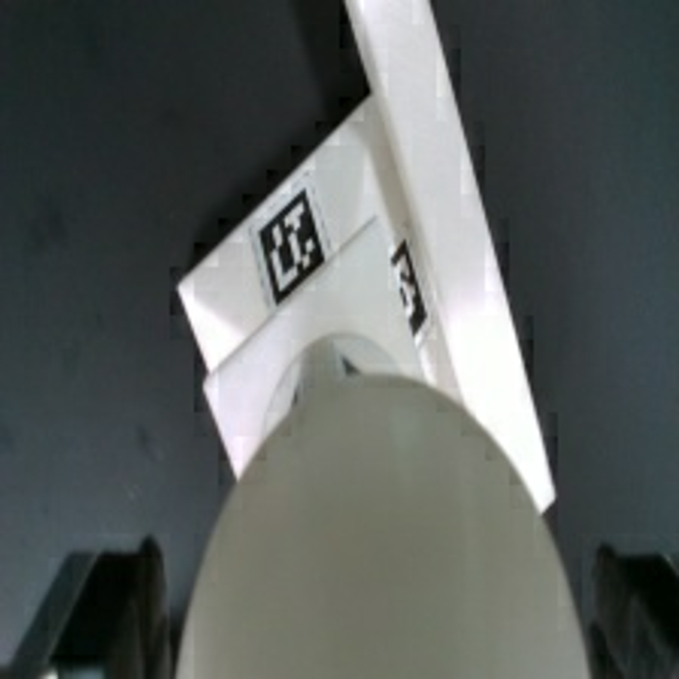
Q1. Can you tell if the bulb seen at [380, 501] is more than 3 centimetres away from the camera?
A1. Yes

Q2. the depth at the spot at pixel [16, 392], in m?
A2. Around 0.194 metres.

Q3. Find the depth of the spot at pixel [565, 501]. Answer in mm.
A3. 218 millimetres from the camera.

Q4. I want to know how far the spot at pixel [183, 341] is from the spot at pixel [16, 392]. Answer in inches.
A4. 2.7 inches

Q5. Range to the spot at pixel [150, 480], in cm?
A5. It's 20.2 centimetres away.

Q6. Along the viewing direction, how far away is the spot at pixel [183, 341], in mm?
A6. Its depth is about 196 millimetres.

